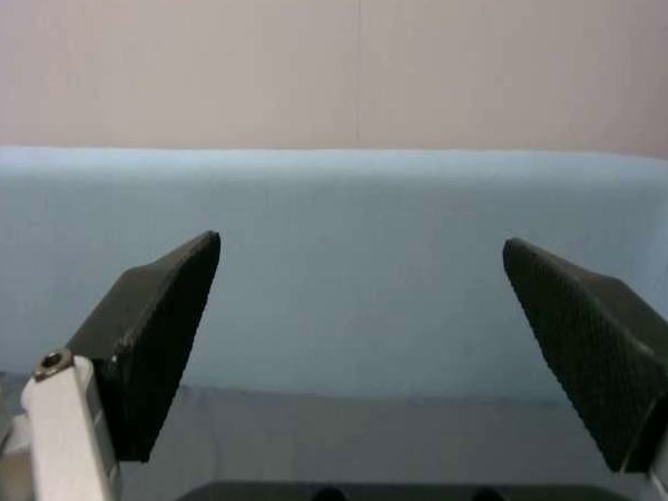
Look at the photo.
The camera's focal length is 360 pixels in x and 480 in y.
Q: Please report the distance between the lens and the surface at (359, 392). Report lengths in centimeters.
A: roughly 78.6 cm
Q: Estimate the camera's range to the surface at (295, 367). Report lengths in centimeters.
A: roughly 77.4 cm
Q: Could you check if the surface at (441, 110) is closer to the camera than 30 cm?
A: no
